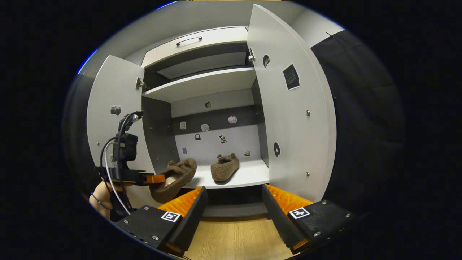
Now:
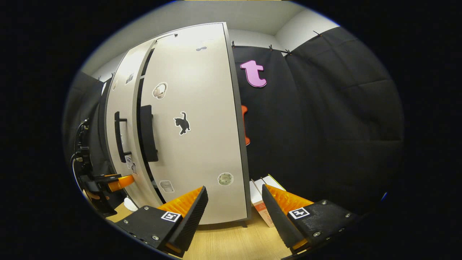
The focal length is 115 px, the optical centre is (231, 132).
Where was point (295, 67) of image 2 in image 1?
hidden
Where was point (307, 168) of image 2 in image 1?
hidden
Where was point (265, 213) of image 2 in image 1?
hidden
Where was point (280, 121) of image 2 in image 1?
hidden
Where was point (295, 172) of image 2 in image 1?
hidden
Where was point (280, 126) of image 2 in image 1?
hidden
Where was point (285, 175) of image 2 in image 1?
hidden
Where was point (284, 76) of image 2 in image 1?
hidden
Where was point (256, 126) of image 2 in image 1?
hidden
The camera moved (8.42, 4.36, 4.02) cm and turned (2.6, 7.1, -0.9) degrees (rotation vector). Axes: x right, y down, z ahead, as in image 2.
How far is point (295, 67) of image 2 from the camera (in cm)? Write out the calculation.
Match in image 1: hidden, so can't triangulate
Estimated depth ≈ 77.0 cm
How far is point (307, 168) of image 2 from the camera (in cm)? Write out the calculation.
Match in image 1: hidden, so can't triangulate
Estimated depth ≈ 77.1 cm
